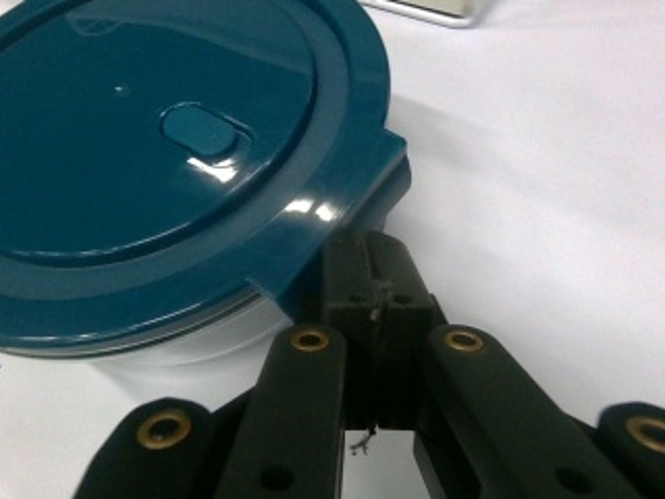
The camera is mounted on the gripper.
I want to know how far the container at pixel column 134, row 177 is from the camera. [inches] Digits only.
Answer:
3.9
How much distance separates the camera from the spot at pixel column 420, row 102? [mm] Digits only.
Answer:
209
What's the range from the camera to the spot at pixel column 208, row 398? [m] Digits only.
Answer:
0.143
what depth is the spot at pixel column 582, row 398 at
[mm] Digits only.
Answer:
140
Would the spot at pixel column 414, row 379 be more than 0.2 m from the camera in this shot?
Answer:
no
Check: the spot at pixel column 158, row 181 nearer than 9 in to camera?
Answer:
yes
